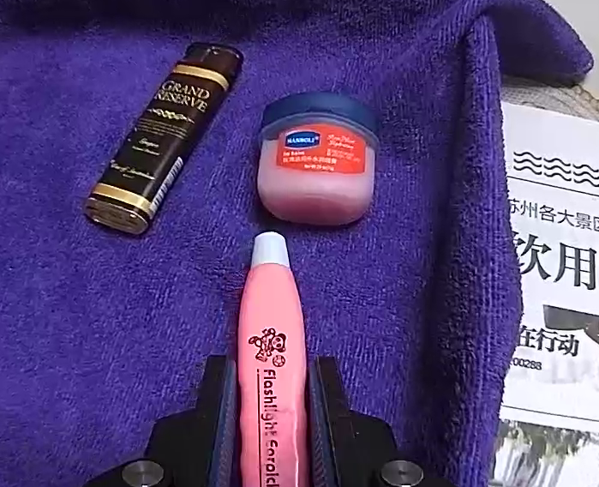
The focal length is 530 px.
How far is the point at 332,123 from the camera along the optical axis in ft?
0.489

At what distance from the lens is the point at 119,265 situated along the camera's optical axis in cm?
15.1

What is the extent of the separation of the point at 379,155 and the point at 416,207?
2.2 centimetres

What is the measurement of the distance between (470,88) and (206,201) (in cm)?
8.5

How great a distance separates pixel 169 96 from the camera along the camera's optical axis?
171 mm

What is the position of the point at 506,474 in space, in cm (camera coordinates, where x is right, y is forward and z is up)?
(5.5, 12.2, -6.0)

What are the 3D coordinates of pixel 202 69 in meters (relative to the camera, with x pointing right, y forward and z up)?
(-0.034, 0.178, 0.061)

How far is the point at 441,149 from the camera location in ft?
0.500

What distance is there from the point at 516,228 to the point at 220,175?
0.095 meters

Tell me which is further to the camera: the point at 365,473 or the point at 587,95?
the point at 587,95

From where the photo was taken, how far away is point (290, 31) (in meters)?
0.184

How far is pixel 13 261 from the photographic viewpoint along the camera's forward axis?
15.3 centimetres

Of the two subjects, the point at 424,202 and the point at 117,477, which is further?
the point at 424,202

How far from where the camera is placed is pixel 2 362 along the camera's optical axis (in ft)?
0.450

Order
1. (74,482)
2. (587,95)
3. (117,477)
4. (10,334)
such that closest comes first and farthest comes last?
(117,477) → (74,482) → (10,334) → (587,95)

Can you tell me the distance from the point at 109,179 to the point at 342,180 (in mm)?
71

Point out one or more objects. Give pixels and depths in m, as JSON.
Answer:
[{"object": "dark brown lighter", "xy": [164, 139], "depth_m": 0.162}, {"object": "small pink balm jar", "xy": [317, 160], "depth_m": 0.144}, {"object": "pink pen-shaped flashlight", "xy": [274, 400], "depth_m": 0.108}]

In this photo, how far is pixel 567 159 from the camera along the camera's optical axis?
16.8 centimetres
